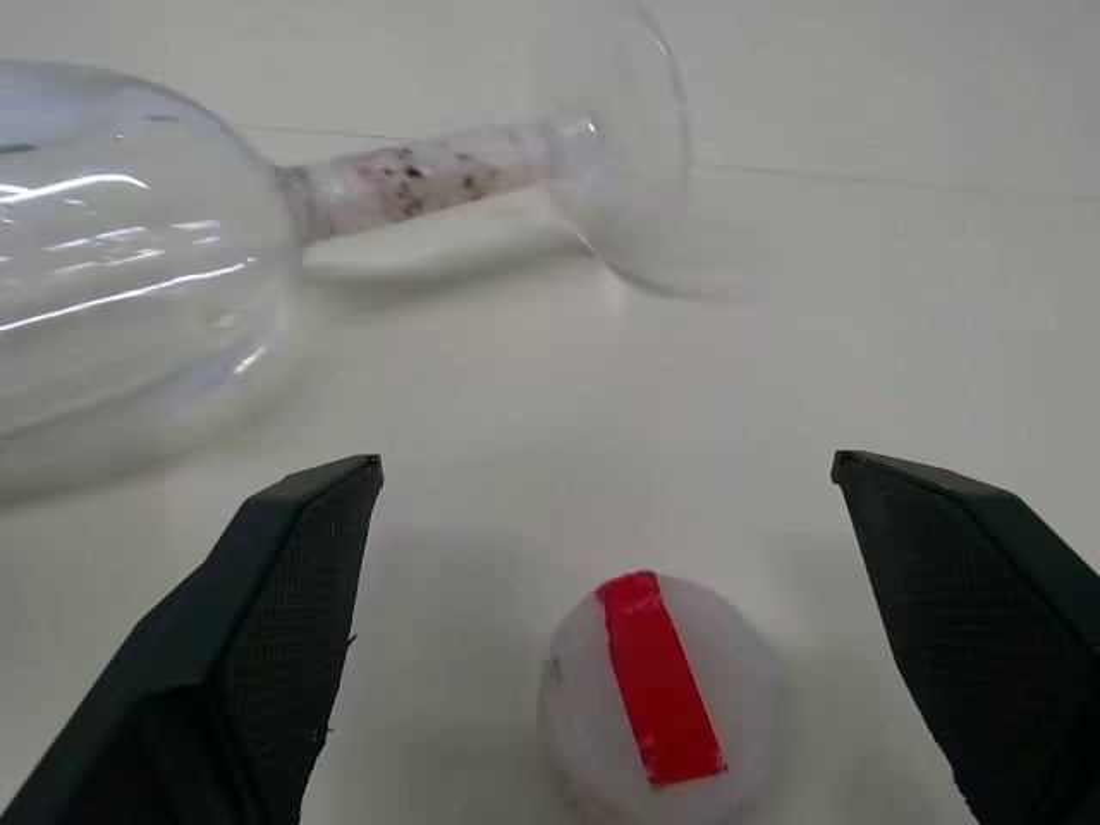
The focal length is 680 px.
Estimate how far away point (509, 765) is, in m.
0.09
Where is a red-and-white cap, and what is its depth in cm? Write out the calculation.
Location: (662, 693)
Opposite edges: (540, 698), (779, 698)
Apparent size = 779 - 540 = 239 px
Actual size ≈ 3.5 cm
Depth = focal length * actual size / apparent size = 680 * 3.5 / 239 = 10.0 cm
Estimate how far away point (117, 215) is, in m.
0.12
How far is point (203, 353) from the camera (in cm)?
13.8
